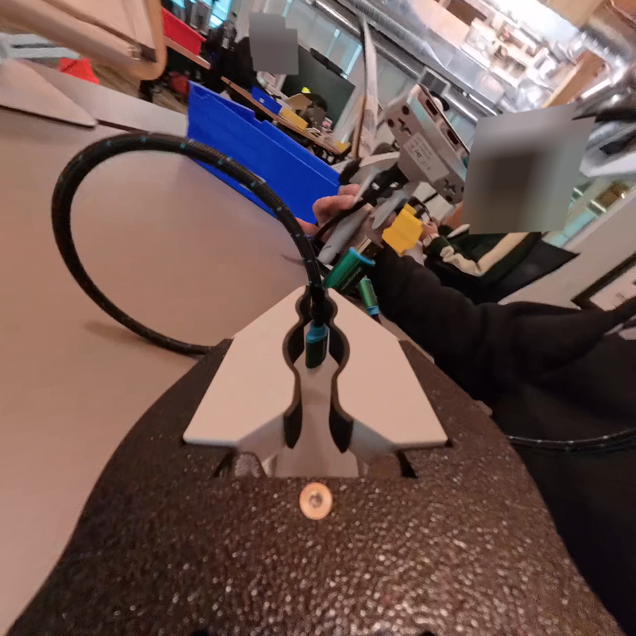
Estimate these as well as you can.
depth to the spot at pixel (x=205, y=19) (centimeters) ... 367.5
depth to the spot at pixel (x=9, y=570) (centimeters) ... 9.0
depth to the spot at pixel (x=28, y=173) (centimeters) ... 23.1
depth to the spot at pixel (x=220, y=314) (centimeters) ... 23.1
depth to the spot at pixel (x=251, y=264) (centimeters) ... 31.9
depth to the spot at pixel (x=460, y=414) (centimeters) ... 7.1
